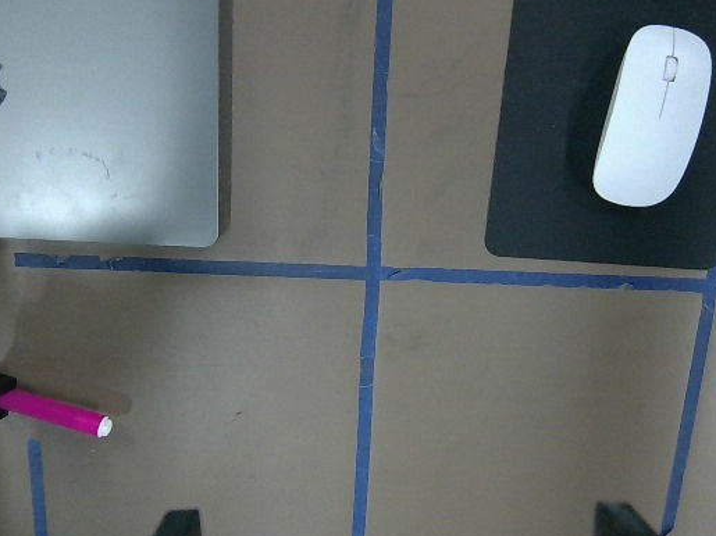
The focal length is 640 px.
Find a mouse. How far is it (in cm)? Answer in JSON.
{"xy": [651, 114], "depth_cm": 40.2}
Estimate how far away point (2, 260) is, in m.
0.448
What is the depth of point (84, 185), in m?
0.429
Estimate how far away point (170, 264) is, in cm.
44.9
